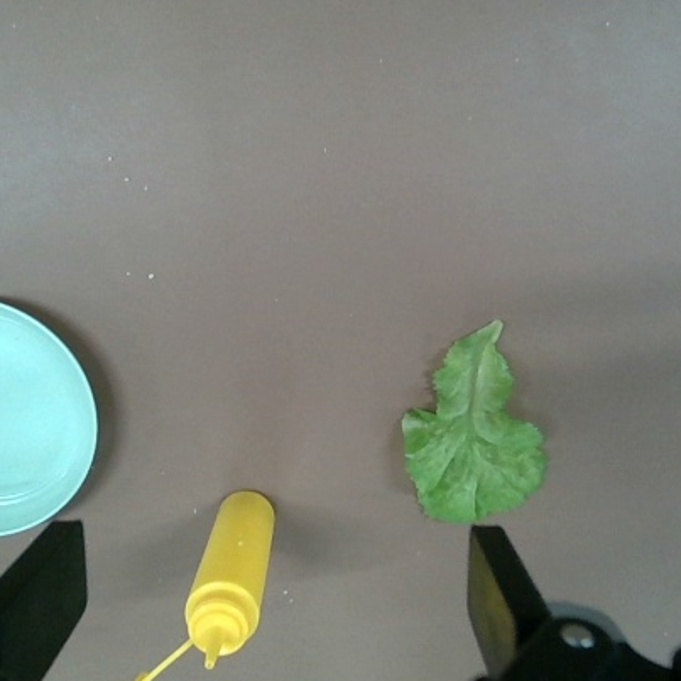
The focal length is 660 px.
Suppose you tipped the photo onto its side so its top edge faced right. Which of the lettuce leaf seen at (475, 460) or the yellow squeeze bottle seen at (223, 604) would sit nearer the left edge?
The yellow squeeze bottle.
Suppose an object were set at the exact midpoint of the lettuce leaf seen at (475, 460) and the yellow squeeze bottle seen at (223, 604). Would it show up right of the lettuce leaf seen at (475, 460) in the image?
No.
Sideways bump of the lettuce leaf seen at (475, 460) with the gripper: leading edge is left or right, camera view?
Right.
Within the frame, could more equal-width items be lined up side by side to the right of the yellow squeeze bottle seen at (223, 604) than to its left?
Yes.
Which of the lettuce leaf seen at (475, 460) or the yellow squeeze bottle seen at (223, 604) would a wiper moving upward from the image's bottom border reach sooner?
The yellow squeeze bottle.
